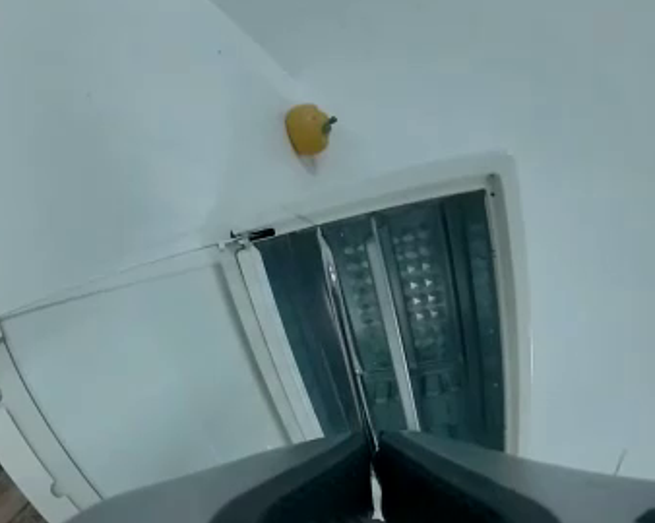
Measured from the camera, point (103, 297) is 6 in away.
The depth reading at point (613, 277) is 20 in.
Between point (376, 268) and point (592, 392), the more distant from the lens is point (592, 392).
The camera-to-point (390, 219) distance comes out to 19 in.
